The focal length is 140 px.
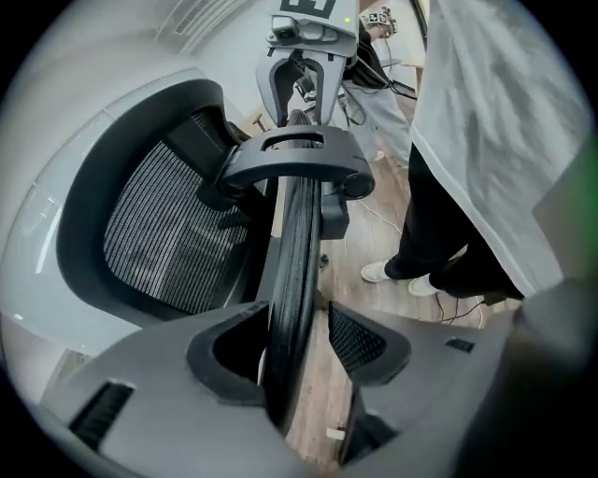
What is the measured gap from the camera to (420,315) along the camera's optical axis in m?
0.528

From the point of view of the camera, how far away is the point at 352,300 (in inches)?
29.65

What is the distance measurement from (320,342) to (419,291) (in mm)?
620

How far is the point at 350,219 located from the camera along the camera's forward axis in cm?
99.3

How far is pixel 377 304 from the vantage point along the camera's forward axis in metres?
0.672

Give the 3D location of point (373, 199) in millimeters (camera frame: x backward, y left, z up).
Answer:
(-966, -549, 286)

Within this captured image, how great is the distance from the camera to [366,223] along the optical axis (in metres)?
0.918

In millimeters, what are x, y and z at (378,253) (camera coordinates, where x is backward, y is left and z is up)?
(-796, -485, -99)

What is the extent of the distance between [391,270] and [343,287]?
1.000 feet

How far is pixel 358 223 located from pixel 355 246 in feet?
0.559

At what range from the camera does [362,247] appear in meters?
0.866

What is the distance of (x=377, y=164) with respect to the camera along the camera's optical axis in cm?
107.6

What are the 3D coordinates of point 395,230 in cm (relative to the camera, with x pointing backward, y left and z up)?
(-79.7, -61.1, 4.7)

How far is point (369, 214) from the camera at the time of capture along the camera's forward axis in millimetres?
935

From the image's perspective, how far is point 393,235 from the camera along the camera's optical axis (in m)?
0.791

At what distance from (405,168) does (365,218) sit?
1.944 feet
